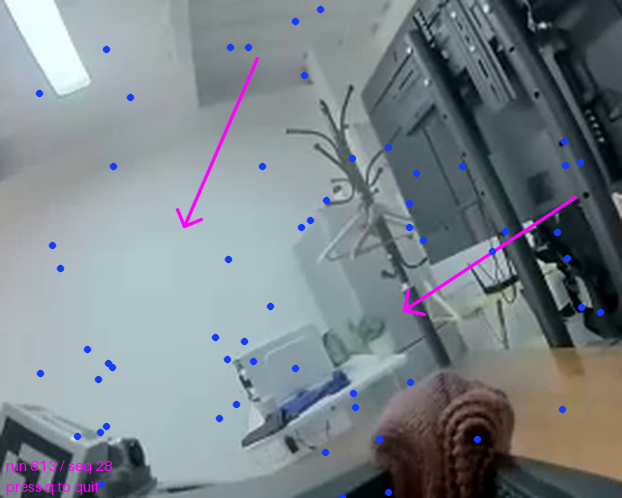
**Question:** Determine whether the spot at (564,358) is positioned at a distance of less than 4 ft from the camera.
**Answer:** Yes.

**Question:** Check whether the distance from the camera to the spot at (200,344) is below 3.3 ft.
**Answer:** No.

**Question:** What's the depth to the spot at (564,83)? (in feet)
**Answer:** ~1.6 ft.

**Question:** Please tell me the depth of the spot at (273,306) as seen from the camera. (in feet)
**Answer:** ~7.4 ft.

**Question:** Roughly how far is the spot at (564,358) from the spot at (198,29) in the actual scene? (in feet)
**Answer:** ~8.2 ft.

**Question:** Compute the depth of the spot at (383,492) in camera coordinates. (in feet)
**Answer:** ~0.3 ft.

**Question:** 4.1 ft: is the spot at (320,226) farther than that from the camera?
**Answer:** Yes.

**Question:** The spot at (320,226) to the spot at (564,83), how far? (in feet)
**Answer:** ~4.6 ft.

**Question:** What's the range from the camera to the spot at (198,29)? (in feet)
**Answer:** ~6.9 ft.

